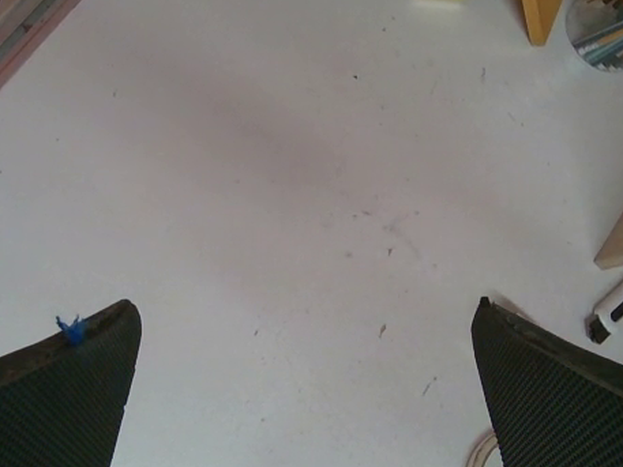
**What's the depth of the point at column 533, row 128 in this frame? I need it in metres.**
It's roughly 0.495 metres from the lens.

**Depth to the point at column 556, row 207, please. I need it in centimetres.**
48.0 centimetres.

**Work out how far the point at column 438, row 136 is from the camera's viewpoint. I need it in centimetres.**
About 46.4 centimetres from the camera.

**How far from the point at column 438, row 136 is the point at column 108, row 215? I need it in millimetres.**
Straight line: 276 millimetres.

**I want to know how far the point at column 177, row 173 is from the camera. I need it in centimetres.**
The depth is 39.4 centimetres.

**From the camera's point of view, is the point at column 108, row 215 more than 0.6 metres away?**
No

